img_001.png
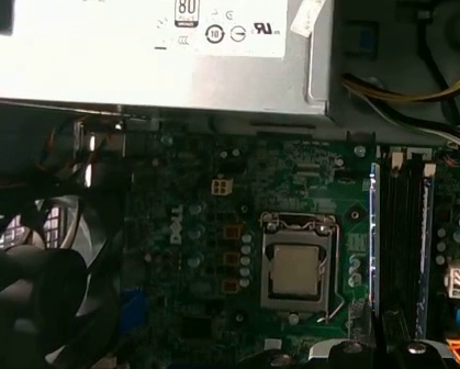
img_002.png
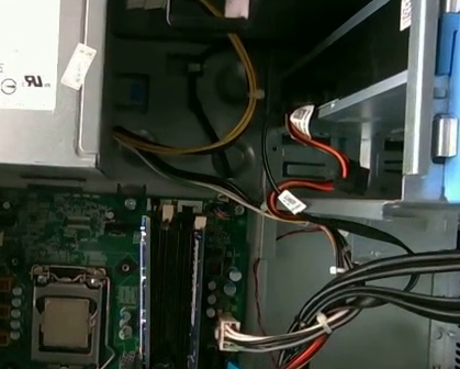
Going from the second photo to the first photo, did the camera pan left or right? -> Left.
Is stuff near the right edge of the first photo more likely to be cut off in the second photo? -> No.
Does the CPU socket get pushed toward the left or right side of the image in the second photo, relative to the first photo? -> Left.
